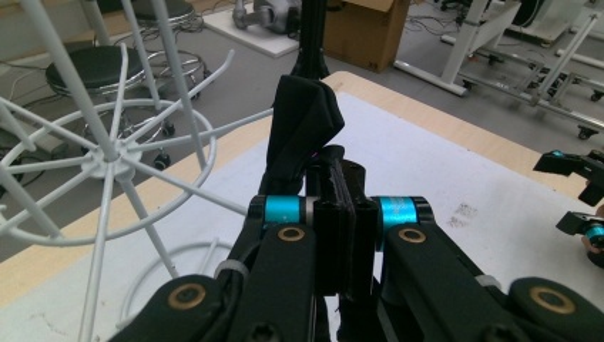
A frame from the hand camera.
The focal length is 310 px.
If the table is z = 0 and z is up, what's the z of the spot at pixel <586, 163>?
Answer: Its height is 9.6 cm.
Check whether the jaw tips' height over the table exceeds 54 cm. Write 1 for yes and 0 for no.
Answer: 0
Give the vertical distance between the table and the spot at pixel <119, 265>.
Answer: It's 0.0 cm up.
